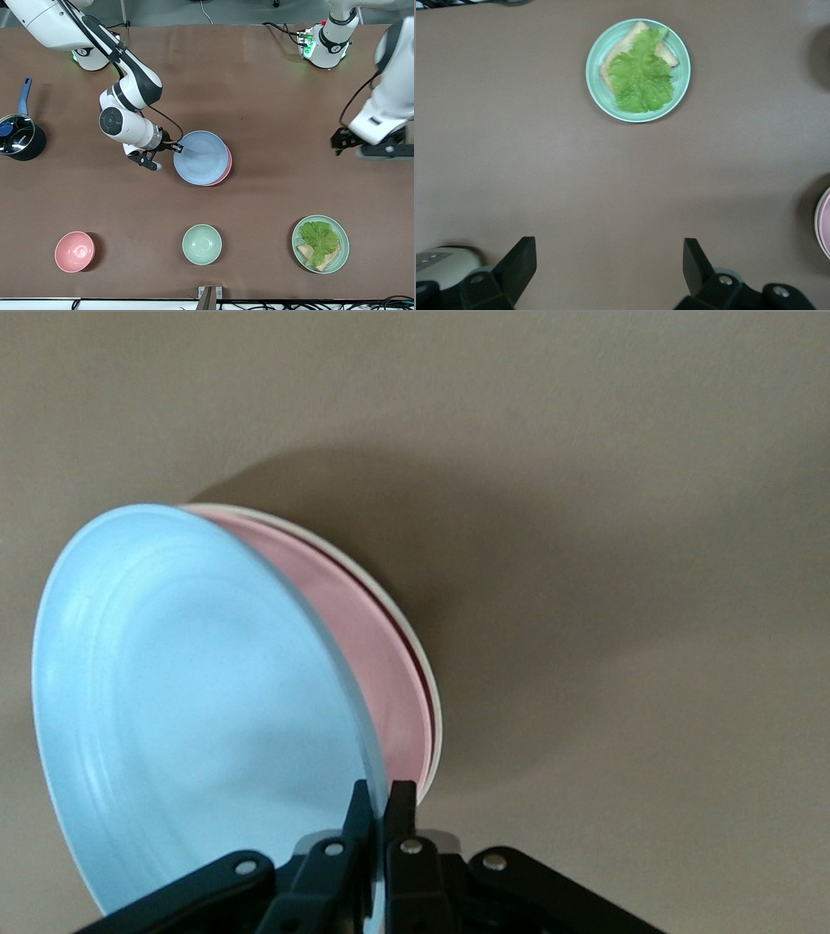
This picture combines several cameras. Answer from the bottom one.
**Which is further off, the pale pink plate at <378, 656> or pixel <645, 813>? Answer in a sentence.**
Of the pale pink plate at <378, 656> and pixel <645, 813>, the one farther from the camera is pixel <645, 813>.

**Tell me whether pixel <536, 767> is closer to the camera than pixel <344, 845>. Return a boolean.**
false

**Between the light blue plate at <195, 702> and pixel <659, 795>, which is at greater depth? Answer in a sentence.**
Ranking the light blue plate at <195, 702> and pixel <659, 795> by depth, the farther comes out as pixel <659, 795>.

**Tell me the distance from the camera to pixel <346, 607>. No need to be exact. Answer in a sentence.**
From the viewpoint of this photo, pixel <346, 607> is 207 millimetres away.

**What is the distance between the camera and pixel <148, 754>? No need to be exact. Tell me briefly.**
The depth of pixel <148, 754> is 219 millimetres.

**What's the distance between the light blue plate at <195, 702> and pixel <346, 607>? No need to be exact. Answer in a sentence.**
Going straight from the light blue plate at <195, 702> to pixel <346, 607> covers 73 millimetres.

